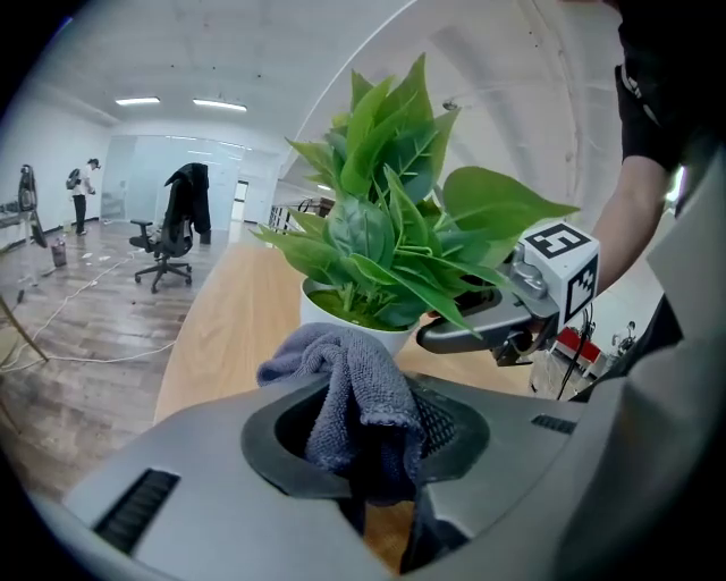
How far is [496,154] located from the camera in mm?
2592

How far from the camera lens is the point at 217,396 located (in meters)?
0.12

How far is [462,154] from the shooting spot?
3206 mm

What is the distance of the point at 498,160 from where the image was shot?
8.946 feet

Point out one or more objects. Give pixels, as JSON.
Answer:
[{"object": "grey cloth", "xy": [353, 392]}]
